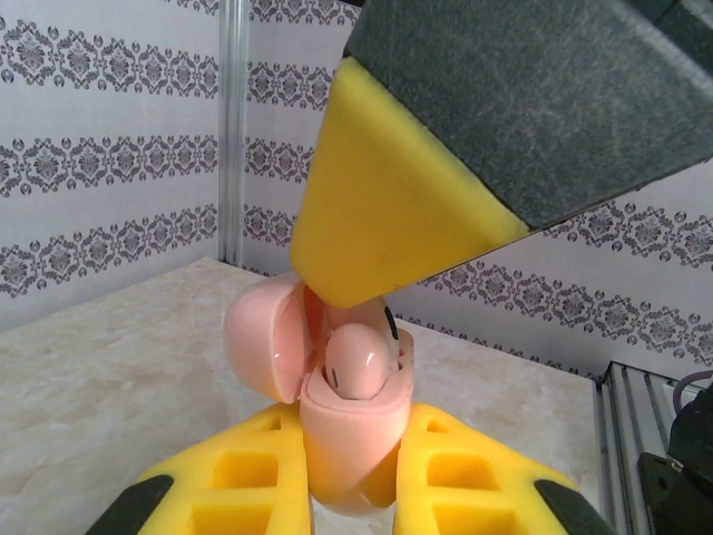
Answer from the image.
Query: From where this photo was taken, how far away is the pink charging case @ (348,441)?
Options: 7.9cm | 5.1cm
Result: 7.9cm
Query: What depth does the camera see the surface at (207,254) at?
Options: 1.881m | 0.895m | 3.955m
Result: 0.895m
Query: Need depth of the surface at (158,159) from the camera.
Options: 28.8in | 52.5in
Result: 28.8in
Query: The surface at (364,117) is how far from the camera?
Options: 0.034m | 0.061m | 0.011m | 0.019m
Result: 0.061m
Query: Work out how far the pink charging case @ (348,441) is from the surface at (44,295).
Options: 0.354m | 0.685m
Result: 0.685m
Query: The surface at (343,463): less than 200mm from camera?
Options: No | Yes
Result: Yes
